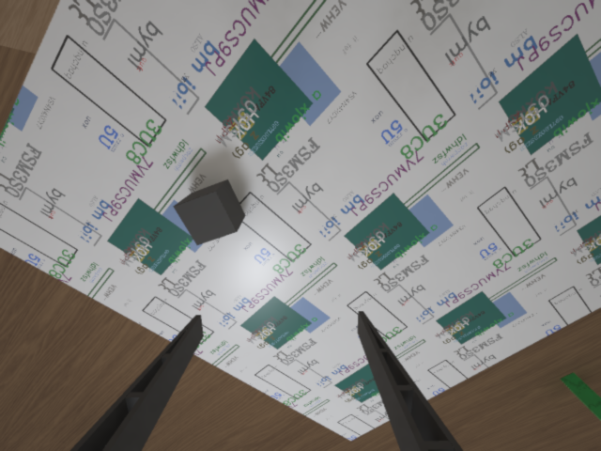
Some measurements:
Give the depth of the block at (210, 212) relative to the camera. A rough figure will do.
0.20 meters

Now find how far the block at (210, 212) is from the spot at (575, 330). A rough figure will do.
1.98 meters

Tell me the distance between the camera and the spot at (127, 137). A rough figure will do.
0.21 meters

